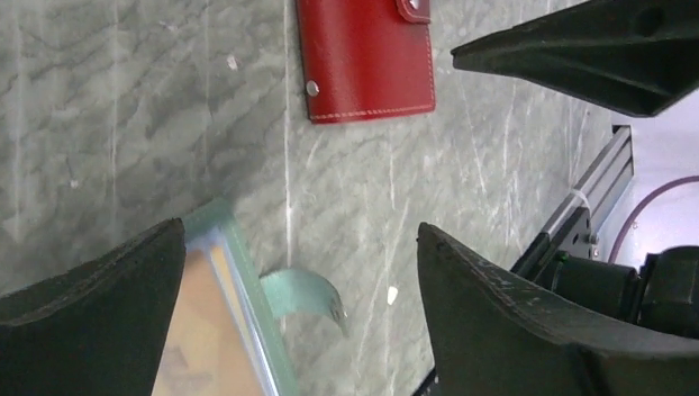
Ranking pixel (695, 260) and pixel (160, 395) by depth, the farther comes out as pixel (695, 260).
Measured in 3D, the distance from the open teal holder seen at (226, 351) to pixel (360, 257) is 9 cm.
The z-distance from the camera to pixel (176, 187) is 18 cm.
The camera sees the open teal holder seen at (226, 351) at a depth of 19 cm.
Pixel (58, 122) lies at roughly 14 cm from the camera.
The scene depth at pixel (423, 237) is 14 cm.
Of pixel (138, 376) and pixel (360, 257), the camera is closer to pixel (138, 376).
A string stretched from pixel (695, 260) to pixel (58, 122) would measure 41 cm.
